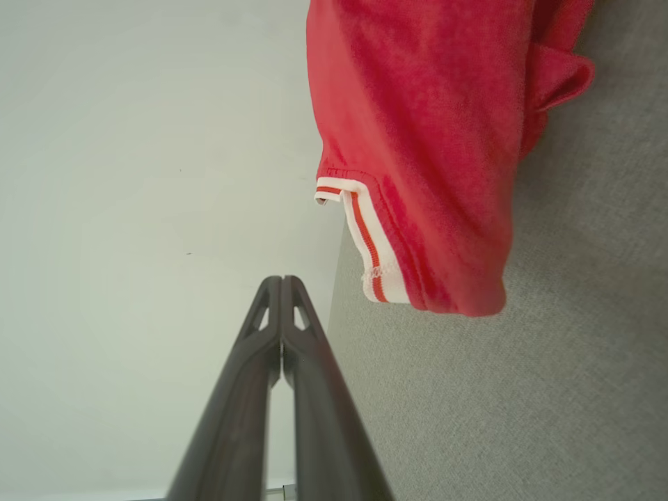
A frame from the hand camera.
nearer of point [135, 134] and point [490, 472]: point [490, 472]
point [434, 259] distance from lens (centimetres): 11.5
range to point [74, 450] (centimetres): 66.4
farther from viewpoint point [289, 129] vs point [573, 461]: point [289, 129]
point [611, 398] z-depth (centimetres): 12.5
